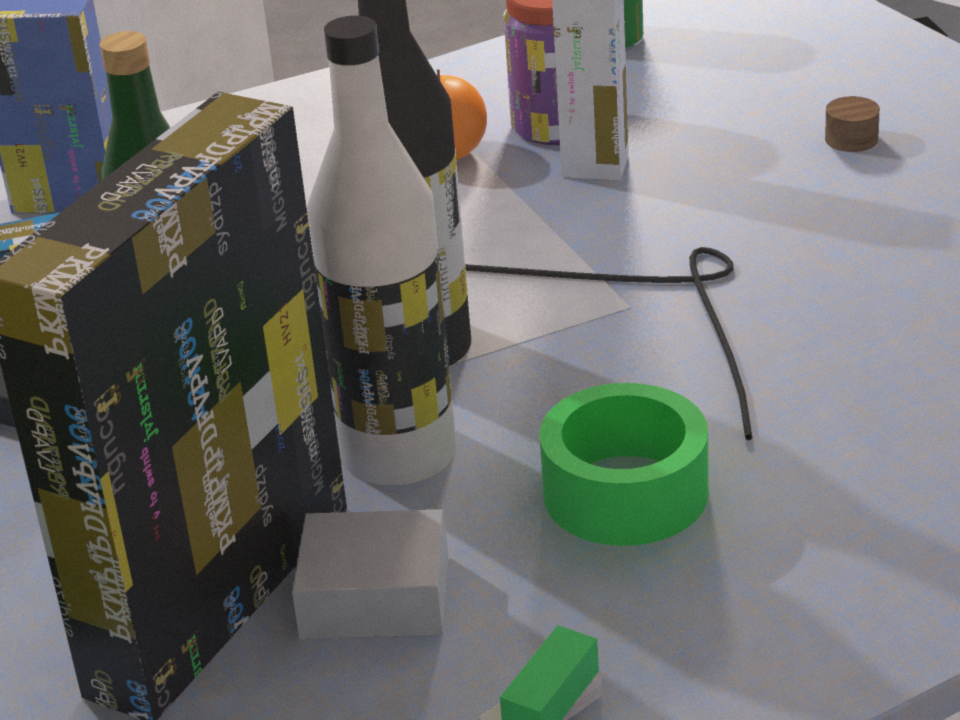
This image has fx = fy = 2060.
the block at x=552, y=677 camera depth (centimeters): 109.7
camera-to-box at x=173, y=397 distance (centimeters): 109.3
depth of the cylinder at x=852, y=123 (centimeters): 161.1
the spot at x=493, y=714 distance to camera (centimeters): 111.2
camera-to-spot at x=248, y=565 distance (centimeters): 120.1
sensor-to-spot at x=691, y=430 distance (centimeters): 125.8
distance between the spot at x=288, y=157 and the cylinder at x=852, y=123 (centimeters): 61.9
